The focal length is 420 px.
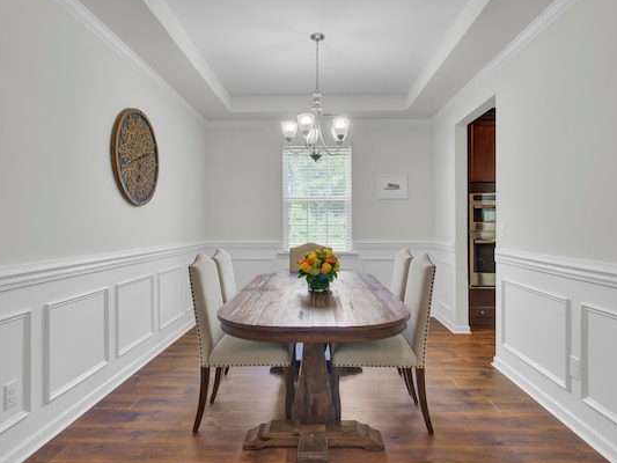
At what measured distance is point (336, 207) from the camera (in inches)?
208

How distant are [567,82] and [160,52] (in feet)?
9.19

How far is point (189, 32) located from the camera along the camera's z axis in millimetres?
3301

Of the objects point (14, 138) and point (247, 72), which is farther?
point (247, 72)

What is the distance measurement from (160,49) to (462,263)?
345cm

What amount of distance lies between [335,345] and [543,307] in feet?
4.62

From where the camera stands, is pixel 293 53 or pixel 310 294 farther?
pixel 293 53

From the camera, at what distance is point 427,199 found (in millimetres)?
5256

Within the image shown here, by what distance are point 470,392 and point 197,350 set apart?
2.34 meters

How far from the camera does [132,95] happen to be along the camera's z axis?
11.0 ft

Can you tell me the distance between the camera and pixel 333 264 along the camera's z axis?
2733mm

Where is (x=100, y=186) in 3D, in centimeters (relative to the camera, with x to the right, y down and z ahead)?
(-141, -30, 289)

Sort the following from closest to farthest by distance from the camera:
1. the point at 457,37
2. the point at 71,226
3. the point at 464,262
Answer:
the point at 71,226, the point at 457,37, the point at 464,262

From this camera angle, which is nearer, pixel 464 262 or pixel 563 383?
pixel 563 383

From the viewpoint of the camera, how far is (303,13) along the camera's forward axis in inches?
118

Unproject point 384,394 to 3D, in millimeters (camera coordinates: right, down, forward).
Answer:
(513, 1089, 2831)

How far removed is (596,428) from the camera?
2.16 metres

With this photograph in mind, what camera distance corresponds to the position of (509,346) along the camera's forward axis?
3.22m

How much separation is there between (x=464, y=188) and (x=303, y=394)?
10.1 ft

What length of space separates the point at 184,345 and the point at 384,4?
3.35 meters

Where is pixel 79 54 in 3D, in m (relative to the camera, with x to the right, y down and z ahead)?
(-1.41, -1.09, 2.65)

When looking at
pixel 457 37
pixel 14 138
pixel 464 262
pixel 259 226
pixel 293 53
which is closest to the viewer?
pixel 14 138

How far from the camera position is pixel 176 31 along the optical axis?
121 inches
